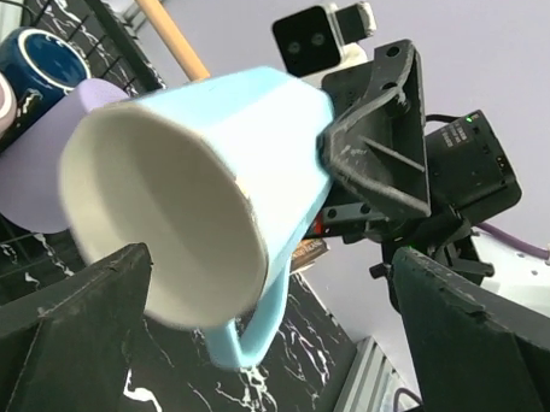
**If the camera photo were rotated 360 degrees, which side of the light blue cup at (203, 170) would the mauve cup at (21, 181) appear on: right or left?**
Left.

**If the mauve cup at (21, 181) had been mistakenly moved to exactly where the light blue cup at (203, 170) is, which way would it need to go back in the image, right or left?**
Left.

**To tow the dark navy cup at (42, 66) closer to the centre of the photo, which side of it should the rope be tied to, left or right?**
Right.

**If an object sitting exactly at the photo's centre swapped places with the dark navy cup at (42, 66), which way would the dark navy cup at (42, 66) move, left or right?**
Right.

